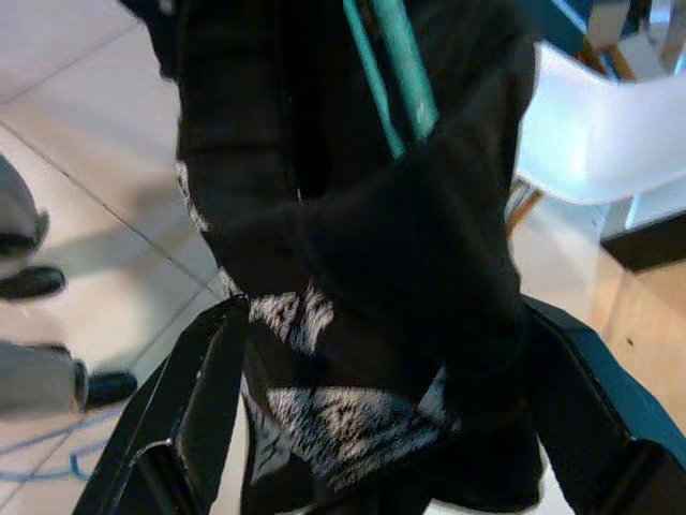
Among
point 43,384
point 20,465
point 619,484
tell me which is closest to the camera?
point 619,484

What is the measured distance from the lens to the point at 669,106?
0.86m

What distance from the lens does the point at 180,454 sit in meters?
0.07

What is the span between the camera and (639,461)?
65 millimetres

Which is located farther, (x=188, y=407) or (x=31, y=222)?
(x=31, y=222)

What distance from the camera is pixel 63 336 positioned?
0.82 m

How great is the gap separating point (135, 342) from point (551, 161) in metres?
0.92

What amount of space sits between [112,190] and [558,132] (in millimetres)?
962

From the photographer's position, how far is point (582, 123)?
0.93m

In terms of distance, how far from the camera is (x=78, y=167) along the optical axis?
908 millimetres

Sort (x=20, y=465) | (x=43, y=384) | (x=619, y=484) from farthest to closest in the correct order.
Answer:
1. (x=20, y=465)
2. (x=43, y=384)
3. (x=619, y=484)

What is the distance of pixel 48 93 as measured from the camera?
3.032ft

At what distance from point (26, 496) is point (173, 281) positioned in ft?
1.41

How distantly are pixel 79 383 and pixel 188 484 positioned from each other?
0.61m

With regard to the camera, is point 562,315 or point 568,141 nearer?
point 562,315

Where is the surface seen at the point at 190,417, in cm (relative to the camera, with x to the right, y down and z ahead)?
(-2.5, 2.8, 7.2)

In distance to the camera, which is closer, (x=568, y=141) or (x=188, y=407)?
(x=188, y=407)

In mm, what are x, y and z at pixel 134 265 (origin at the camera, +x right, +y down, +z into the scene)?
(-434, 28, 900)

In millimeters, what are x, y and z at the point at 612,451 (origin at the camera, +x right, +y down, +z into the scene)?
(42, 31, 67)

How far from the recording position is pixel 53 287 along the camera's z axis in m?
0.85

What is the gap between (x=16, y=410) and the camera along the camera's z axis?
1.519 ft

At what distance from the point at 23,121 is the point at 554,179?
1091 millimetres
